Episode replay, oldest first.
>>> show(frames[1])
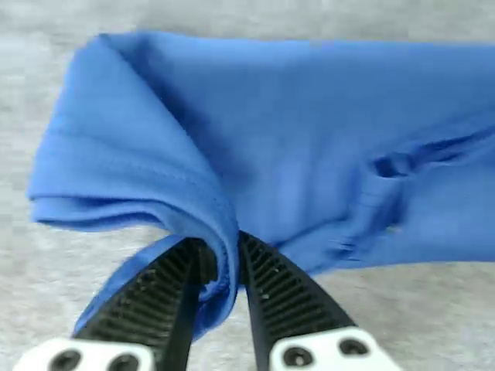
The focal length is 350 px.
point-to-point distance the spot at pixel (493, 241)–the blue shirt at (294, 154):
120 mm
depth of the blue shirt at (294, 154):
175 mm
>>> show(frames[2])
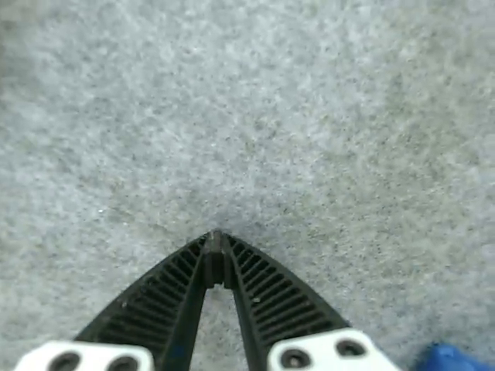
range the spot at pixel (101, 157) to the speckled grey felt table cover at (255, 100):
53 mm
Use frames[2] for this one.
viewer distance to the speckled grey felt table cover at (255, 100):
111 mm
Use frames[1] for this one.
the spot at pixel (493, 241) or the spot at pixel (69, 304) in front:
the spot at pixel (493, 241)
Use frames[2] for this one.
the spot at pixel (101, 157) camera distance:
113 mm
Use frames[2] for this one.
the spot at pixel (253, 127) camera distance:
113 mm
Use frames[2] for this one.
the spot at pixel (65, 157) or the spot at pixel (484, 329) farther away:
the spot at pixel (484, 329)
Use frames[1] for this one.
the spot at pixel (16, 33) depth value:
151 mm
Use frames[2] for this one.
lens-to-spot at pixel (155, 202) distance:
118 mm
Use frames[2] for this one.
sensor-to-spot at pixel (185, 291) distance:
96 mm
